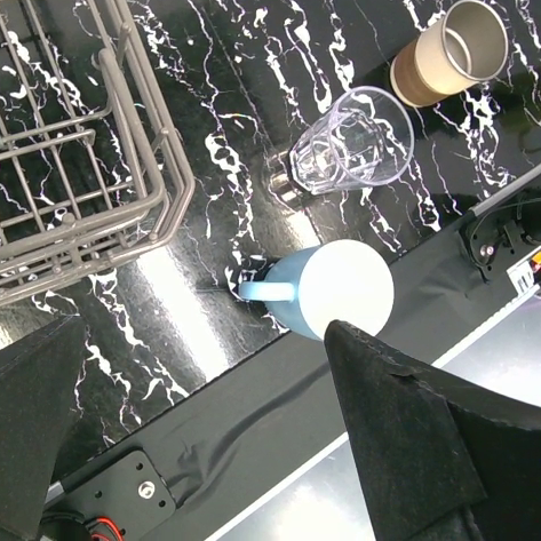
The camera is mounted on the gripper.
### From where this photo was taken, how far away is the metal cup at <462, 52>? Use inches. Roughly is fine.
I'd say 18 inches.

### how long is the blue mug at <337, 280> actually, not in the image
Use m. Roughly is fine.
That's around 0.12 meters.

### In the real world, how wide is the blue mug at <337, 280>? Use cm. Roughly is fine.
The blue mug at <337, 280>: about 7 centimeters.

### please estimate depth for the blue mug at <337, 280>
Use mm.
The depth is 340 millimeters.

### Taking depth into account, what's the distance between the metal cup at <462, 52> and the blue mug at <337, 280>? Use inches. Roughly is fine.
12 inches or so.

